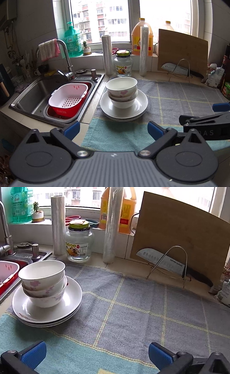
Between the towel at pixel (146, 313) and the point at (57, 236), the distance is 45 cm.
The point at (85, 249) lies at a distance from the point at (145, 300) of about 29 cm.
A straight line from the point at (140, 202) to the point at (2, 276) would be 65 cm long.
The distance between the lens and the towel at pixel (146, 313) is 43 cm.
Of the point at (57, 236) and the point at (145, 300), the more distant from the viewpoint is the point at (57, 236).
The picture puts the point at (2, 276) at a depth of 55 cm.
